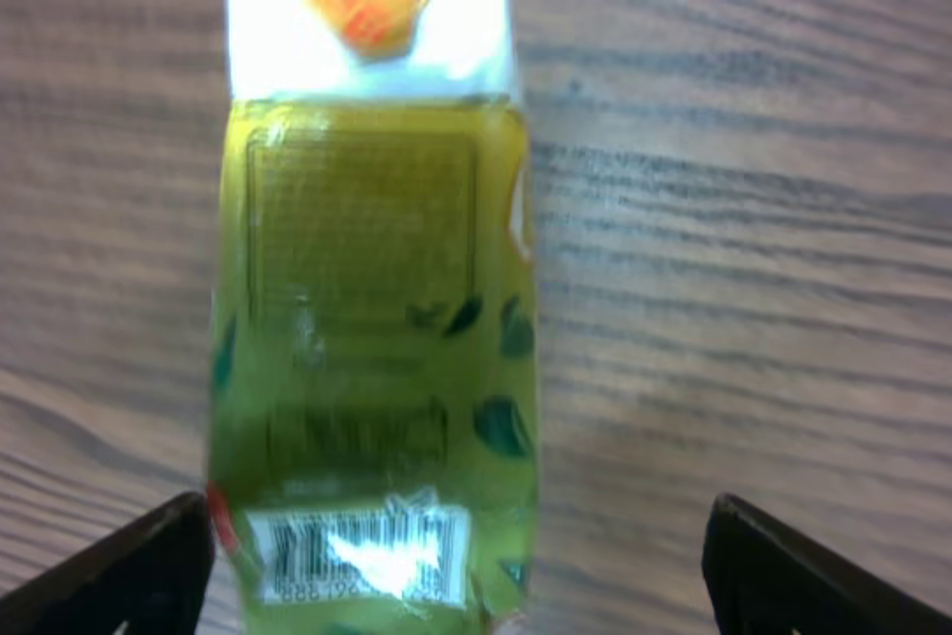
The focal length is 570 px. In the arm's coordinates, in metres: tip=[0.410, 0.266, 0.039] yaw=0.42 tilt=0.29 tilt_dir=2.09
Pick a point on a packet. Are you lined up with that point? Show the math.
Packet: at (374, 452)
Spot straight below the gripper: (455, 525)
Error right in the picture ≈ -0.011 m
Error up in the picture ≈ 0.016 m
Picture right, in the arm's axes = (cos(yaw), sin(yaw)) = (cos(0.42), sin(0.42)) = (0.913, 0.408)
Picture up, in the arm's axes = (-sin(yaw), cos(yaw)) = (-0.408, 0.913)
Move = error right * picture right + error up * picture up = -0.011 * (0.913, 0.408) + 0.016 * (-0.408, 0.913) = (-0.017, 0.010) m
New position = tip + move = (0.410, 0.266) + (-0.017, 0.010) = (0.393, 0.276) m
Length of the move = sqrt((-0.017)^2 + 0.010^2) = 0.01972 m
Lined up (within 0.02 m)? 0.01972 < 0.02, so yes
